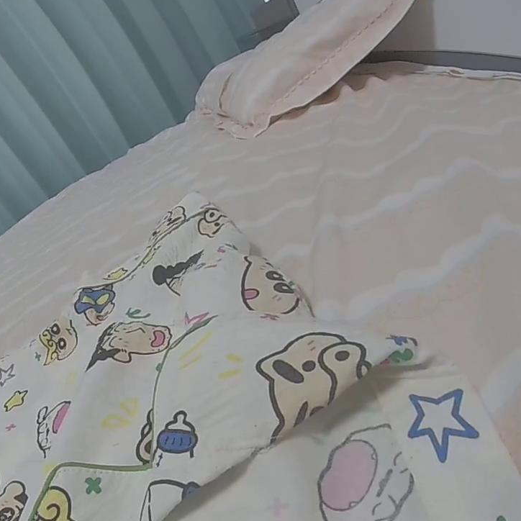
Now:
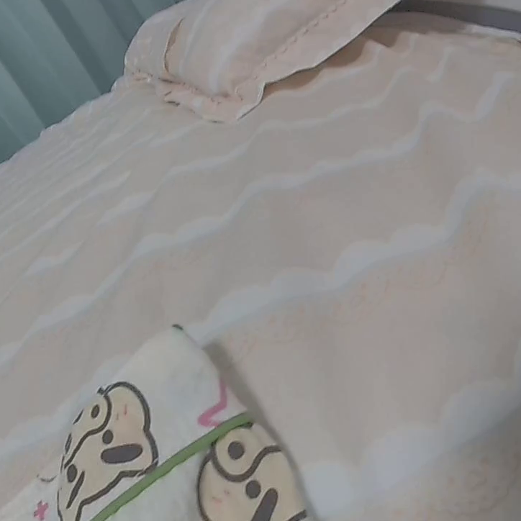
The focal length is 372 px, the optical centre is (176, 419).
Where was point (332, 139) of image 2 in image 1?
[290, 141]
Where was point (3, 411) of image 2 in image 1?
[116, 250]
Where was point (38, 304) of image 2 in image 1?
[136, 218]
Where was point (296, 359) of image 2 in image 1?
[240, 204]
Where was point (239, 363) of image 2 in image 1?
[221, 210]
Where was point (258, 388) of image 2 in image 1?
[225, 213]
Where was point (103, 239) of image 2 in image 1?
[172, 191]
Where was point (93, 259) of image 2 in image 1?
[166, 198]
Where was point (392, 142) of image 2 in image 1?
[316, 138]
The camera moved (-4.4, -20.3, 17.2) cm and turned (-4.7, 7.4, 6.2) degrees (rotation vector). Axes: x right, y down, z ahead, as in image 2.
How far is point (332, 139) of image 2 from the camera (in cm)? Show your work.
In image 1: (290, 141)
Lens distortion: too large to triangulate
Depth ≈ 18.5 cm
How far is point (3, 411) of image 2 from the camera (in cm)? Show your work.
In image 1: (116, 250)
Lens distortion: too large to triangulate
Depth ≈ 18.7 cm
